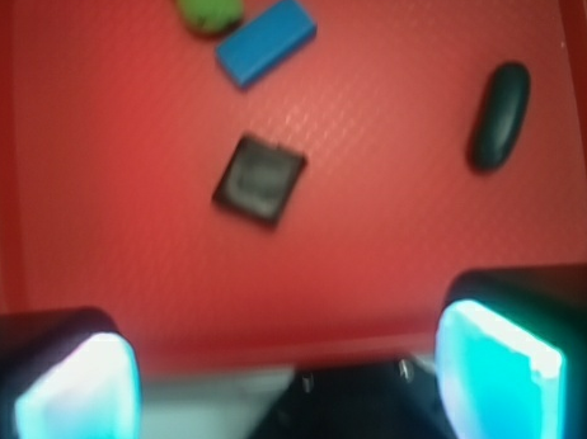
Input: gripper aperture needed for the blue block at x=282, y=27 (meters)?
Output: 0.029 m.
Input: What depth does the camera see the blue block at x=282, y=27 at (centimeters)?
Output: 25.5 cm.
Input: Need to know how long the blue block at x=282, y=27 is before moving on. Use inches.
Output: 2.4 in.
